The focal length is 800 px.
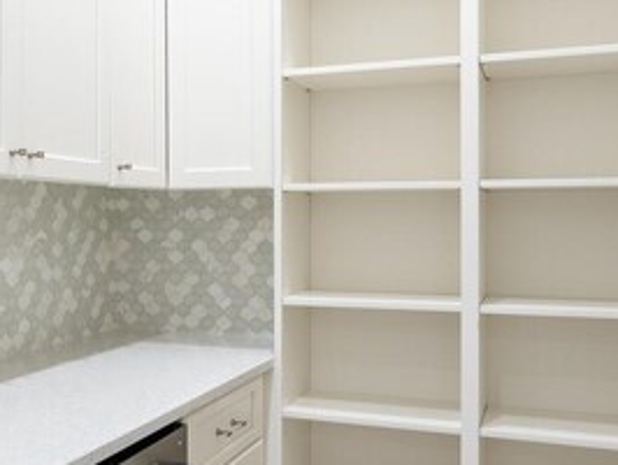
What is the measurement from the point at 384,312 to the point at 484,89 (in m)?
0.72

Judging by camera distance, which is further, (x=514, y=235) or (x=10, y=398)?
(x=514, y=235)

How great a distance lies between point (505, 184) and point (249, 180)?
0.67 metres

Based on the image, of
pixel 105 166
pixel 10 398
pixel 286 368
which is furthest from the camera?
pixel 286 368

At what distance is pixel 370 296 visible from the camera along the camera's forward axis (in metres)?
2.45

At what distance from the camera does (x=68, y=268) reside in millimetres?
2435

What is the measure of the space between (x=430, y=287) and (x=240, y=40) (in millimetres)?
921

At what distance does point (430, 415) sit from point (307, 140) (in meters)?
0.88

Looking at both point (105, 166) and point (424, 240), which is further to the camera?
point (424, 240)

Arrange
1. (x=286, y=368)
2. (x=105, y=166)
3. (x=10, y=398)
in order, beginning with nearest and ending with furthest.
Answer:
(x=10, y=398), (x=105, y=166), (x=286, y=368)

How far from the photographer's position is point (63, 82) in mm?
1801

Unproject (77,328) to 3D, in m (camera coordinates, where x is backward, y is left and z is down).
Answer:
(-2.49, 0.74, 0.31)

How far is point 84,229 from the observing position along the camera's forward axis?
253 centimetres

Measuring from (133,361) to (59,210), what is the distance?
56 centimetres

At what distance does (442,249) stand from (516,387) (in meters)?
0.44

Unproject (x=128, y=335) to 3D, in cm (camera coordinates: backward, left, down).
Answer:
(-260, 60, 34)

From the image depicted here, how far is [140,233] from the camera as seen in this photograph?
2.67 meters

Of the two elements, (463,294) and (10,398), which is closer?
(10,398)

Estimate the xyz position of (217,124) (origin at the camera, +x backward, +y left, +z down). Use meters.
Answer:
(-2.30, 0.27, -0.31)

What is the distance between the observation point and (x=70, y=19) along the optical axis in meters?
1.83

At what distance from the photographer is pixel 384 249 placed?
2.53 m

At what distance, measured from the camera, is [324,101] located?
8.41 ft

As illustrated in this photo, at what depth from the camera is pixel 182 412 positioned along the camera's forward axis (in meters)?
1.70
